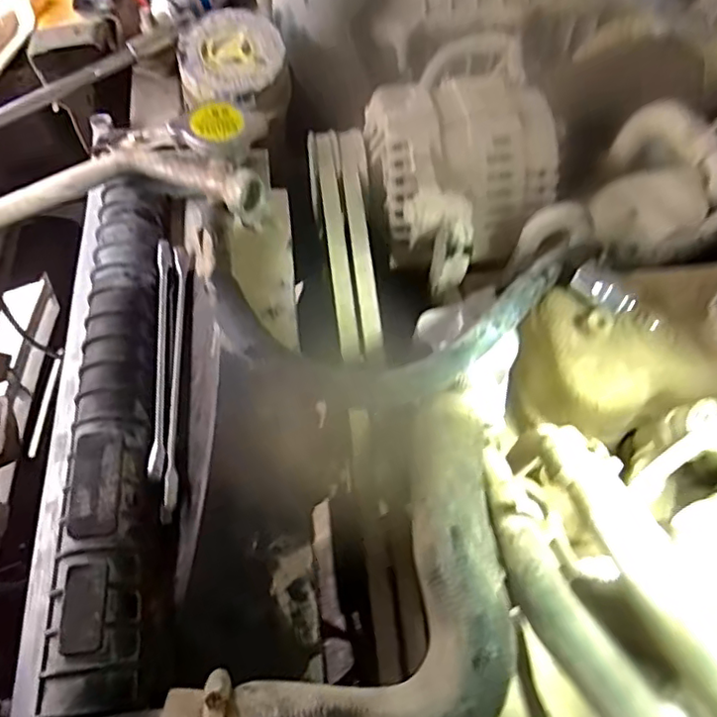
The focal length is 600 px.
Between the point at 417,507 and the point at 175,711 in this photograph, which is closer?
the point at 175,711

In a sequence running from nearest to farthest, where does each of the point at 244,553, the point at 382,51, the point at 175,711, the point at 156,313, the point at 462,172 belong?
the point at 175,711, the point at 244,553, the point at 156,313, the point at 462,172, the point at 382,51

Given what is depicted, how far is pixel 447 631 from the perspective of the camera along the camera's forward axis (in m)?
0.281

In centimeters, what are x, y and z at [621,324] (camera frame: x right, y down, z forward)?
(16.6, -2.2, 37.6)

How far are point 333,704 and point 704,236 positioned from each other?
1.312 feet

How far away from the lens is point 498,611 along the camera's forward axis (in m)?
0.282

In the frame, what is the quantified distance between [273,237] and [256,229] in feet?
0.040

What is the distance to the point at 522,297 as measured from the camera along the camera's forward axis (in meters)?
0.364

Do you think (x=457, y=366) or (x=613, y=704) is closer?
(x=613, y=704)

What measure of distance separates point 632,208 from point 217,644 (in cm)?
40.7

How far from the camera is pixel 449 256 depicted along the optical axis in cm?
40.2

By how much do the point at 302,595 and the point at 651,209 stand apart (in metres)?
0.365

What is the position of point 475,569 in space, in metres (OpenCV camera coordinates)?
(0.057, 0.102, 0.288)

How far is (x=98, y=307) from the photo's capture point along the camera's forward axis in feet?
1.184

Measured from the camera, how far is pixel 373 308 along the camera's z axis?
40.9cm

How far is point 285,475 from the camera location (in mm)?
310

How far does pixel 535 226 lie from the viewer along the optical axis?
0.408 meters

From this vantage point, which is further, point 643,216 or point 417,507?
point 643,216

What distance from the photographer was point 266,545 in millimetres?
300

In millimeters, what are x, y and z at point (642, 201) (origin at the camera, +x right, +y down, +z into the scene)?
(212, -117, 446)

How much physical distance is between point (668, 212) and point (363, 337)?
0.804ft

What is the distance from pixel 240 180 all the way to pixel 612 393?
0.840 ft

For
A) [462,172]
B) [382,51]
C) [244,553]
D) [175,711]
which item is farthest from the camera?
[382,51]
